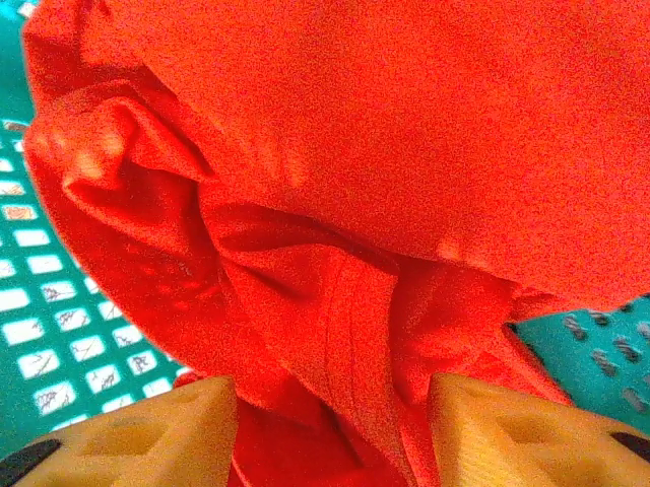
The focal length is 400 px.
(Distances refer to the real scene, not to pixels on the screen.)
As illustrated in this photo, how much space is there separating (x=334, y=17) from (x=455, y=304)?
0.09m

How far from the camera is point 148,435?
0.07 m

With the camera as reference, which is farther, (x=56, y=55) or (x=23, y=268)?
(x=56, y=55)

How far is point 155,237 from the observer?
0.13 m

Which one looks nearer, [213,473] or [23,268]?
[213,473]

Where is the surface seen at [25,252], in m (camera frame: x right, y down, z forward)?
(-0.093, 0.003, 0.121)

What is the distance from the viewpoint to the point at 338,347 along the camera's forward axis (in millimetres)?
91

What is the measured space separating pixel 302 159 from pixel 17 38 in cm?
12.6

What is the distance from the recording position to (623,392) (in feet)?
0.45

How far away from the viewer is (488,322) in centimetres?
12.4

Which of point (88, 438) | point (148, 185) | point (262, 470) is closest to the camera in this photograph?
point (88, 438)

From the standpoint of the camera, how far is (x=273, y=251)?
0.408 feet

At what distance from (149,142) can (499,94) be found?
0.10 m

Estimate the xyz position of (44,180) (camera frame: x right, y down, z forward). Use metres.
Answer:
(-0.087, -0.019, 0.121)

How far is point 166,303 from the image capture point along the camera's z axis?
0.414 ft

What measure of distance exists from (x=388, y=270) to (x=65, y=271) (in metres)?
0.10

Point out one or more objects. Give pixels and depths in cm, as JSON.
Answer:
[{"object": "t-shirt", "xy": [387, 152], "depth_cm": 10.3}]

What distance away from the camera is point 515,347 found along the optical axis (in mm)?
129
